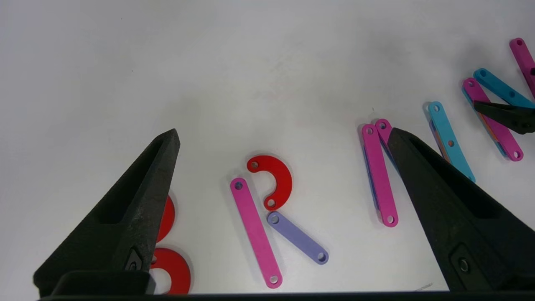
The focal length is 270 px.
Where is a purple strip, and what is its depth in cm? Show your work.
Location: (298, 237)
Opposite edges: (268, 214), (327, 261)
Span in pixels = sqrt((327 - 268)^2 + (261 - 214)^2) = 75 px
Real span: about 9.0 cm
Distance = focal length * real span / span in pixels = 270 * 9.0 / 75 = 32.4 cm
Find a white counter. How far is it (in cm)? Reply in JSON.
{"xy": [209, 62], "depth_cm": 34.9}
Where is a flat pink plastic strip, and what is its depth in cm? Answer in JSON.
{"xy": [256, 231], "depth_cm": 31.0}
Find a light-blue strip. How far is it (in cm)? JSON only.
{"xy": [449, 140], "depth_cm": 35.4}
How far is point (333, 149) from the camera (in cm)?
34.6
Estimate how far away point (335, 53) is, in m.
0.37
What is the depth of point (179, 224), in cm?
31.3
